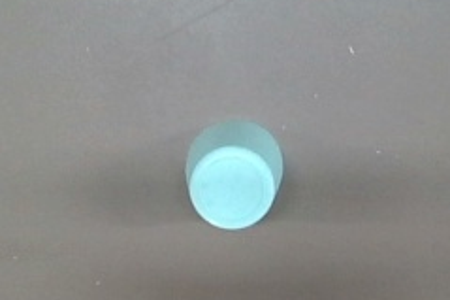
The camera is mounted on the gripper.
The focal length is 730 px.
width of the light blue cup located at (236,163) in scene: 2.5 in.
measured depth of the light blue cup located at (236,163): 18.7 in.
